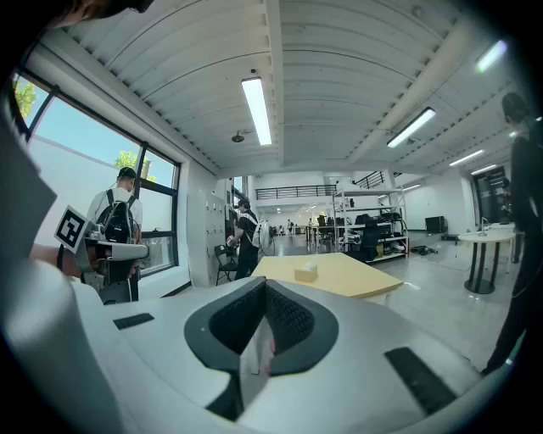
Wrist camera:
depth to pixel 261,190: 5.109 meters
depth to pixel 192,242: 2.163 meters
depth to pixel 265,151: 2.743 meters
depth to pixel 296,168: 3.208 meters
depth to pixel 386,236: 2.525 meters
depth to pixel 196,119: 1.574 meters
